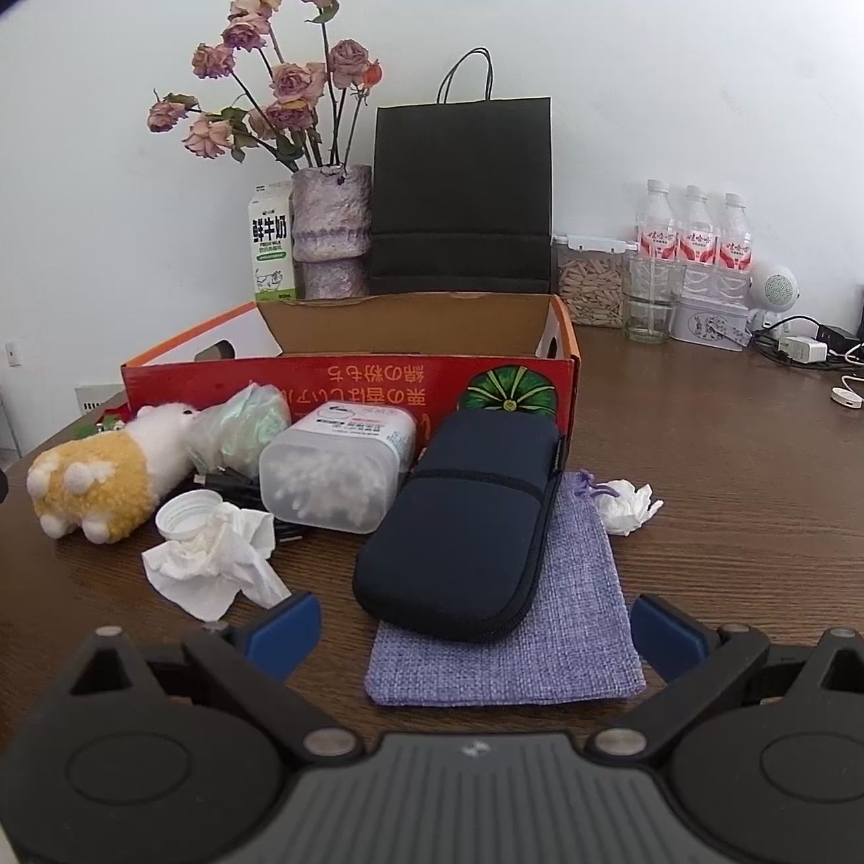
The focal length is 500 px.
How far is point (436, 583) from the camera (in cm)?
17.9
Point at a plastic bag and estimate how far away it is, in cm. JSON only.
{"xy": [230, 433], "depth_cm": 25.0}
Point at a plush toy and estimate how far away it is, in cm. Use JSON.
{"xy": [109, 481], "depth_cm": 20.9}
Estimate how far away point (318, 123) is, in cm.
56.5
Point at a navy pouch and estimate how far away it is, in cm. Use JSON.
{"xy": [452, 559], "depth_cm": 18.7}
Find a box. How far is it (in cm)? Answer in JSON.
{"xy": [271, 211], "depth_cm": 64.5}
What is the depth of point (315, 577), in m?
0.218
